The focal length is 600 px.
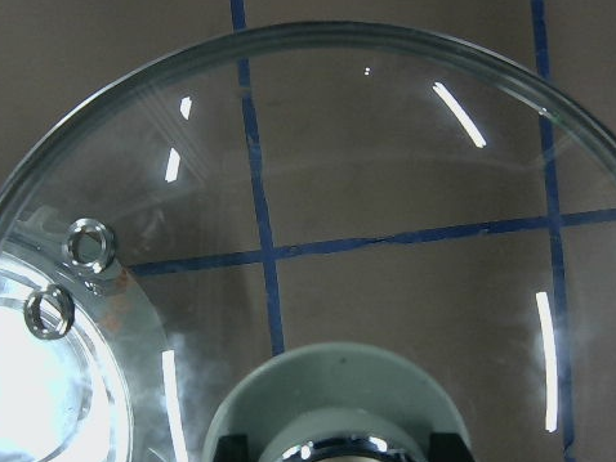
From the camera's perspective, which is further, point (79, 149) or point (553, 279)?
point (553, 279)

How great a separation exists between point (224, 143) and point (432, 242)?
0.183 metres

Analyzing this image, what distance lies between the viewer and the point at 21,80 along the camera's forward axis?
18.18 inches

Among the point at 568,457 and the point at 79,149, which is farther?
the point at 568,457

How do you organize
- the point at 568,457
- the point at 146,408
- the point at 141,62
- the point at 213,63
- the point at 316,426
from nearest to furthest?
1. the point at 316,426
2. the point at 213,63
3. the point at 146,408
4. the point at 141,62
5. the point at 568,457

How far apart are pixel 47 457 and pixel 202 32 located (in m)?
0.343

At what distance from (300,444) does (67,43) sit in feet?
1.406

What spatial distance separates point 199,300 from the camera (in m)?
0.469

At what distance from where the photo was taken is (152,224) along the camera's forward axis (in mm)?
456

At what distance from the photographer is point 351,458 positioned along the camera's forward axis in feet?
0.403

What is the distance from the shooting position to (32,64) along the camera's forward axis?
462mm

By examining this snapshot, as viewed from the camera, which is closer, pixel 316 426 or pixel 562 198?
pixel 316 426

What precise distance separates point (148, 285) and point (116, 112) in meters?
0.292

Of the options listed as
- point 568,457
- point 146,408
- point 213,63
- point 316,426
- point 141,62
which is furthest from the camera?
point 568,457

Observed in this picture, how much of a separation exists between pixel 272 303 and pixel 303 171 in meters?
0.108

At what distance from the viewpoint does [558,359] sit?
49.3cm

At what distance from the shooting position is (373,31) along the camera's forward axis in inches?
7.05

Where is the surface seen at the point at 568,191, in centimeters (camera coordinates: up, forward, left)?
(3.2, 48.6, -21.1)

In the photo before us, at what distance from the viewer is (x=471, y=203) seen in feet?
1.583

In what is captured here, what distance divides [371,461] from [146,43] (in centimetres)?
41.7

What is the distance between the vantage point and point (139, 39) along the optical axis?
465mm

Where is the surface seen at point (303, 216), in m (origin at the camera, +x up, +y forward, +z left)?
(0.011, 0.477, 0.004)

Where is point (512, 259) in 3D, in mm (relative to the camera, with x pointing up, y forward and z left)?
(-23, 487, -166)
